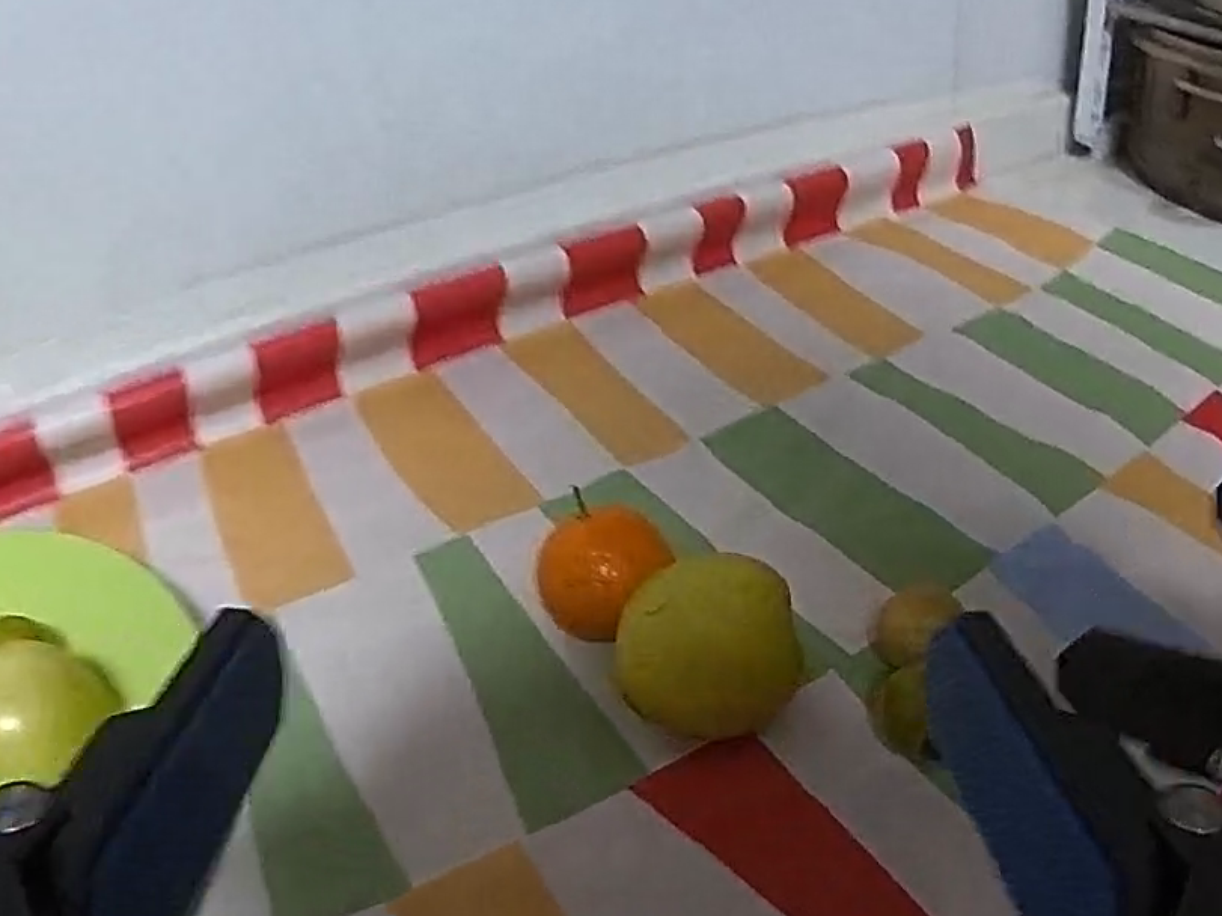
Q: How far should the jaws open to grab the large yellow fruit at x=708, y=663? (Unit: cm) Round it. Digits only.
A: 4
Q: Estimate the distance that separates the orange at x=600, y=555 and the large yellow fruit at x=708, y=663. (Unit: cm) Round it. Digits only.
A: 5
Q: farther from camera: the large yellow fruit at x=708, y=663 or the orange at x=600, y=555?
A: orange
